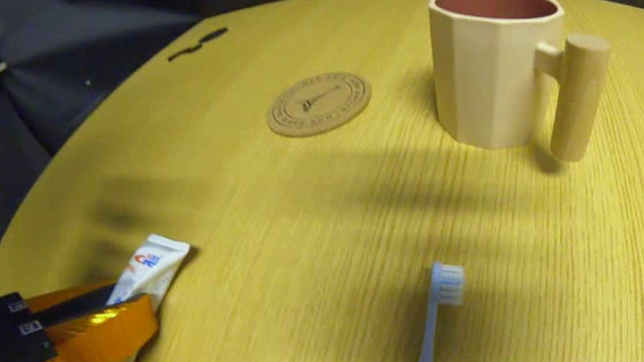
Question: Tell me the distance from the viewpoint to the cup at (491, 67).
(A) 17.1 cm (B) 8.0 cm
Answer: (A) 17.1 cm

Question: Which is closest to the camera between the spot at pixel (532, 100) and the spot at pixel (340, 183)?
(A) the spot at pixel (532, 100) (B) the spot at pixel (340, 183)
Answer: (A) the spot at pixel (532, 100)

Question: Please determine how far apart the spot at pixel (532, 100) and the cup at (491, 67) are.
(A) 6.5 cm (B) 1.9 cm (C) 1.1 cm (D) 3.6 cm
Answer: (D) 3.6 cm

